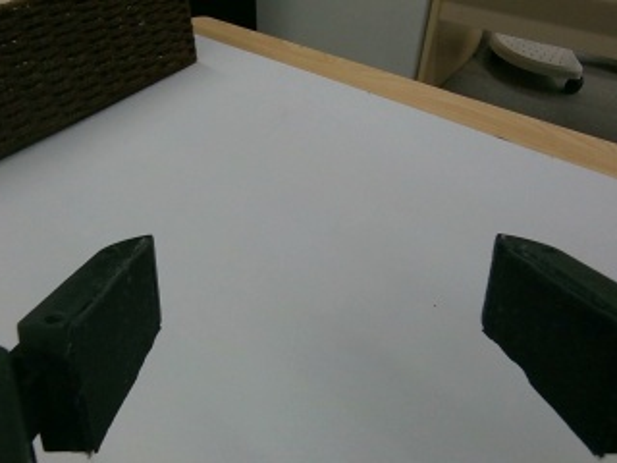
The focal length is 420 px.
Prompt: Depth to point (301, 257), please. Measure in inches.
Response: Point (301, 257) sits about 12.4 inches away.

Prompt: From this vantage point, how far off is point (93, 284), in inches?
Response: It's about 3.0 inches away.

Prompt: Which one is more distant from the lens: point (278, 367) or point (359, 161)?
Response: Point (359, 161) is further.

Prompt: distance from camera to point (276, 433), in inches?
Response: Point (276, 433) sits about 9.0 inches away.

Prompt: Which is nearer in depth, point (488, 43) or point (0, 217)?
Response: Should be point (0, 217).

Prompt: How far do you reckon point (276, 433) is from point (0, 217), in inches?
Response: The distance is about 11.6 inches.

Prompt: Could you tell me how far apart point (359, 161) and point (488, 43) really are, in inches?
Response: Looks like 67.8 inches.

